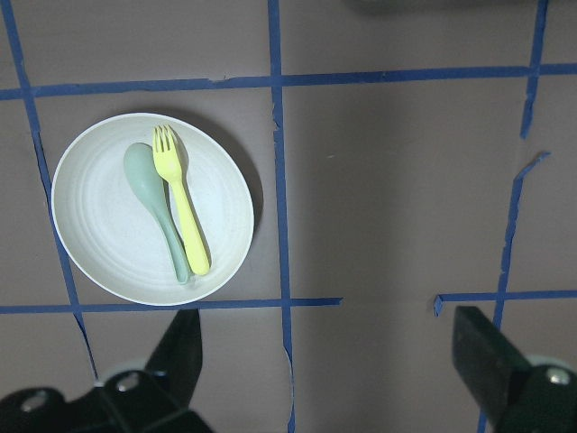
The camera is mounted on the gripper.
Input: For a person standing where the camera is and facing the same way, which hand, right or left, is nearer to the plate located at <111, 236>?
Output: left
Input: To slide the plate located at <111, 236> to the horizontal centre of the photo, which way should it move, right or left?
Output: right
